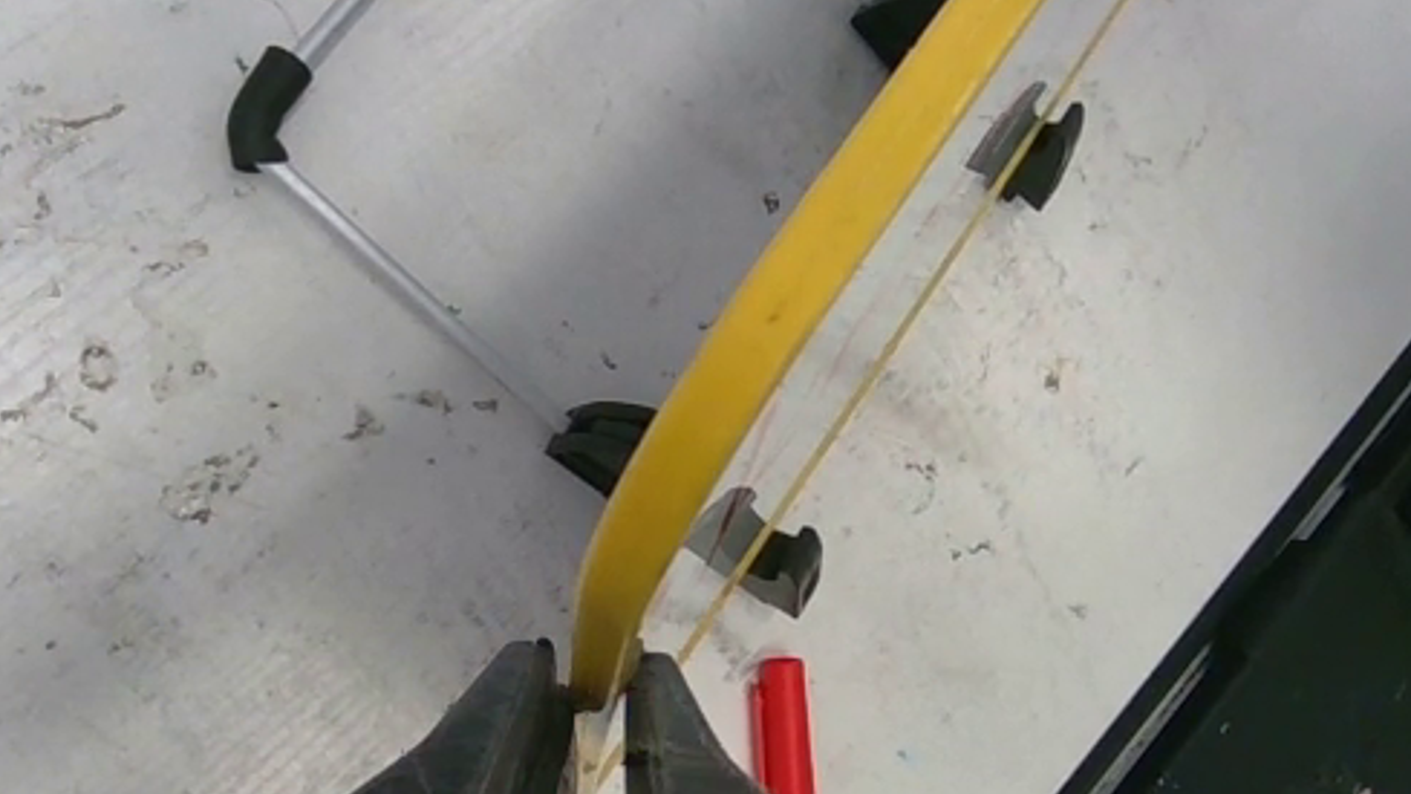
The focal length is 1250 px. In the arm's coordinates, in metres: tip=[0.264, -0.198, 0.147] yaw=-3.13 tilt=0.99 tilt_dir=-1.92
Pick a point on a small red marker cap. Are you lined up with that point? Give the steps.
Small red marker cap: at (783, 720)
Going straight down, the gripper lands at: (317, 618)
Error right in the image ~ 0.116 m
Error up in the image ~ -0.027 m
Image right, in the arm's axes = (cos(yaw), sin(yaw)) = (cos(-3.13), sin(-3.13)) = (-1.000, -0.012)
Image up, in the arm's axes = (-sin(yaw), cos(yaw)) = (0.012, -1.000)
Move = error right * image right + error up * image up = 0.116 * (-1.000, -0.012) + (-0.027) * (0.012, -1.000) = (-0.116, 0.026) m
Goal = tip + move = (0.264, -0.198) + (-0.116, 0.026) = (0.148, -0.172) m
Distance to move = sqrt((-0.116)**2 + 0.026**2) = 0.119 m
Lined up (within 0.02 m)? 0.119 >= 0.02, so no
